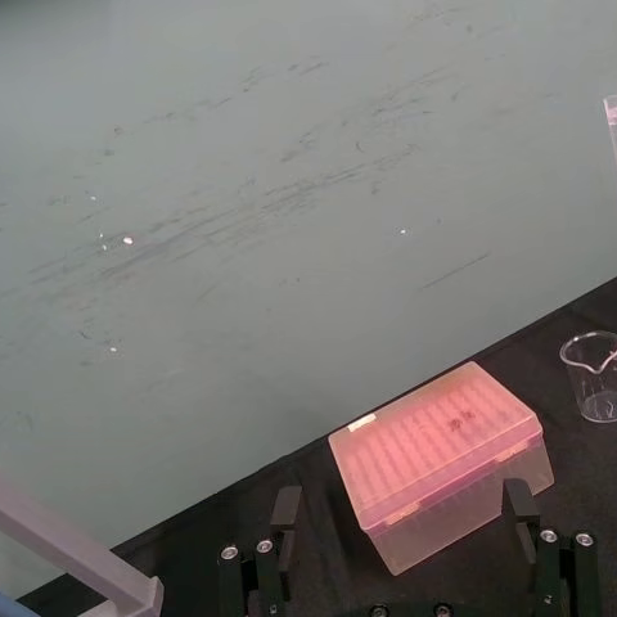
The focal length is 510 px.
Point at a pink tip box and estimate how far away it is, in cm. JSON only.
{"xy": [436, 453], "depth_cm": 30.1}
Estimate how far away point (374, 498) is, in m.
0.287
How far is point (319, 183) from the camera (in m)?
0.618
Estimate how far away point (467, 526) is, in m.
0.302
